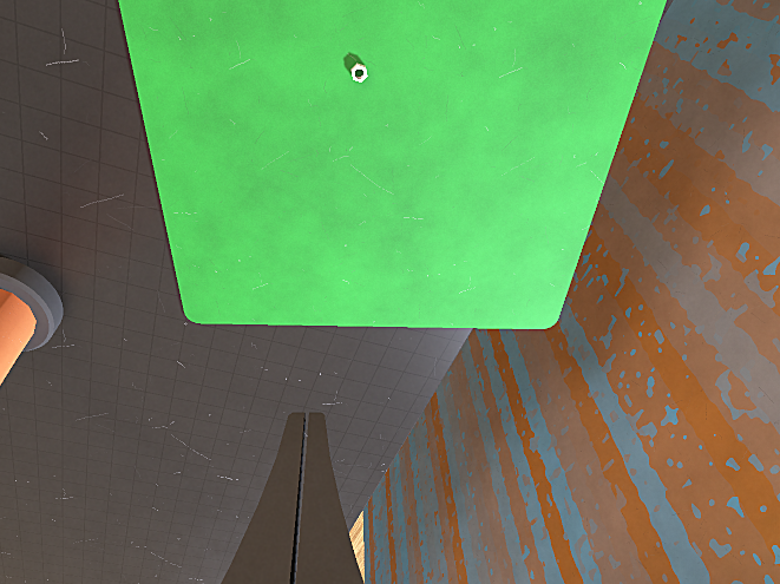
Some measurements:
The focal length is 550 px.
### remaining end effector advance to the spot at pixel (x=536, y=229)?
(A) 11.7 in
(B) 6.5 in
A

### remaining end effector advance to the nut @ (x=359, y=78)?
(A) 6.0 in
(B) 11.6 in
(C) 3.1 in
B

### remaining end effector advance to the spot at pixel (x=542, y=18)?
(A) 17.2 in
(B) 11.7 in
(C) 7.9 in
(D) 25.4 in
B

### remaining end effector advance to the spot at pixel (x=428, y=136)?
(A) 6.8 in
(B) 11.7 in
B

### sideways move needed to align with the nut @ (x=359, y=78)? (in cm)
right 1.8 cm

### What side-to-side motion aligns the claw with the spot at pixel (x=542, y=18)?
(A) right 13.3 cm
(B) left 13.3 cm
A

